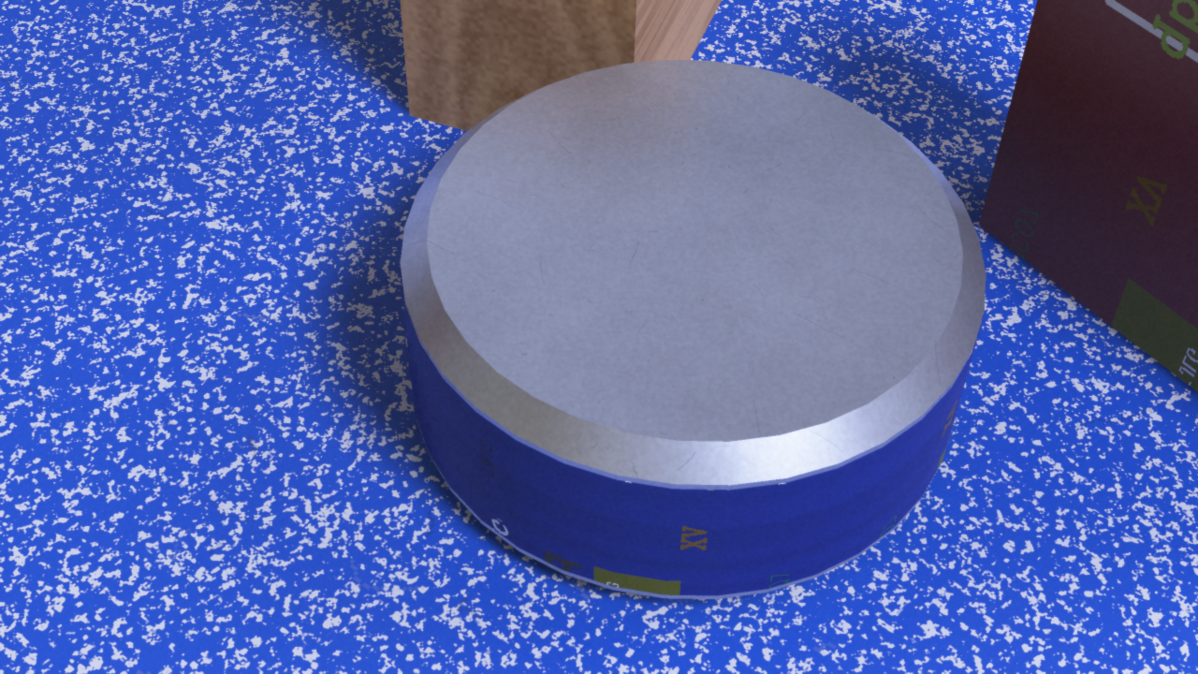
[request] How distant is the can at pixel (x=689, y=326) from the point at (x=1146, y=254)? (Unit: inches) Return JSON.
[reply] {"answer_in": 3.2}
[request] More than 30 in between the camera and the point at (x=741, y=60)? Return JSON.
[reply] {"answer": false}
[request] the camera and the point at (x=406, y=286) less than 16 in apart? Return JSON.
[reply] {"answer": true}
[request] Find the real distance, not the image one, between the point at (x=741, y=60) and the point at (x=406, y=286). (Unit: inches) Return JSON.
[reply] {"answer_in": 4.3}
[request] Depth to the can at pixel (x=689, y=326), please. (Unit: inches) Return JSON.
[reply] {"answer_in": 9.2}
